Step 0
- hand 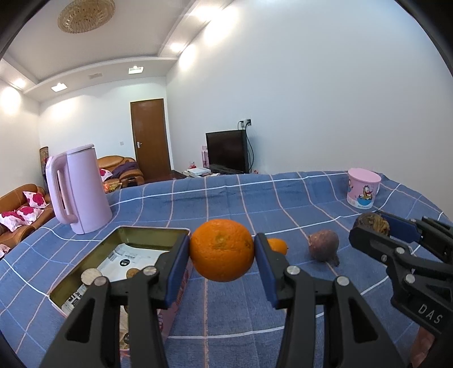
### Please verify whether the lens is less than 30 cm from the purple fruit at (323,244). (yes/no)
yes

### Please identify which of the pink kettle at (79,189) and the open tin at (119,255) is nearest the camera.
the open tin

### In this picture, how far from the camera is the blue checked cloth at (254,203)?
approximately 41.6 cm

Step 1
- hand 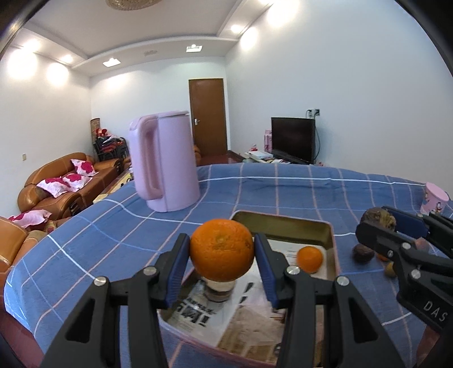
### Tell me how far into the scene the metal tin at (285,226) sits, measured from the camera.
approximately 24.4 cm

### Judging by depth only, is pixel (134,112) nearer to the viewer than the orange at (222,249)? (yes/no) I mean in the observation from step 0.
no

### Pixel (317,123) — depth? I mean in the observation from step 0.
approximately 105.9 cm

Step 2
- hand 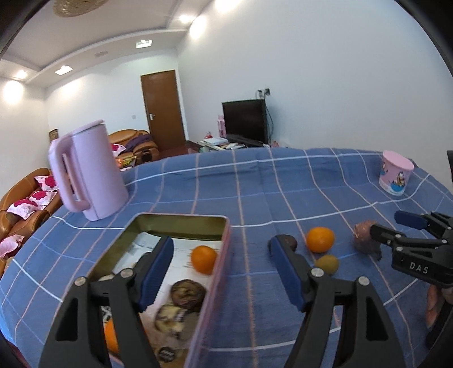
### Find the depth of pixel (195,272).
approximately 19.8 cm

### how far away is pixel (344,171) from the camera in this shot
approximately 35.0 cm

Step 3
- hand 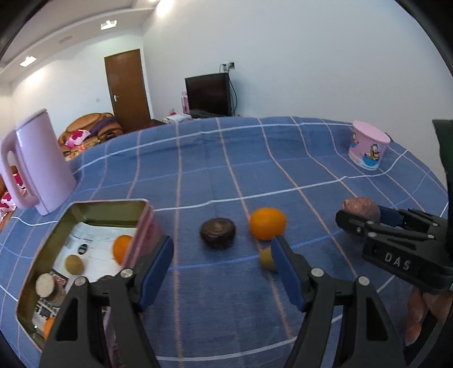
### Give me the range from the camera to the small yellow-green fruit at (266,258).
approximately 14.4 cm

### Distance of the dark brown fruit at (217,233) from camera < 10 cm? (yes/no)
no

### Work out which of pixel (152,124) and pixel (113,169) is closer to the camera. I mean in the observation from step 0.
pixel (113,169)

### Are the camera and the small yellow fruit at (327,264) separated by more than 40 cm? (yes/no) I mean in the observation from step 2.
no

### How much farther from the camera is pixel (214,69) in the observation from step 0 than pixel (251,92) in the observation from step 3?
59.3 cm

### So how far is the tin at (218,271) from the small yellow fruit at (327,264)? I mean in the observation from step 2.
approximately 12.3 cm

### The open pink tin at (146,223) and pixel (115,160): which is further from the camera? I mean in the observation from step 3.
pixel (115,160)

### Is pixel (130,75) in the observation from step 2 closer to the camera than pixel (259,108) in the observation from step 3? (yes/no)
no

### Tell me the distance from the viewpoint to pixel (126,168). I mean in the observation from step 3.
approximately 31.9 cm

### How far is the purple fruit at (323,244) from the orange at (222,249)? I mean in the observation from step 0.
approximately 17.4 cm

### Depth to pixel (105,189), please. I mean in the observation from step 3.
approximately 28.2 cm

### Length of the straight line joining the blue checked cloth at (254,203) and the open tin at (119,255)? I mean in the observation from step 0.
approximately 31.9 cm

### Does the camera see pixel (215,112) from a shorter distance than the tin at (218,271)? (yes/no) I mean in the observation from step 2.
no

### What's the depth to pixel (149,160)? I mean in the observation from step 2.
approximately 296.5 cm

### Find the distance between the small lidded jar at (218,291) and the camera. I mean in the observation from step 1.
approximately 15.1 cm

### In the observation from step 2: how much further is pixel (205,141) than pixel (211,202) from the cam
approximately 191.5 cm

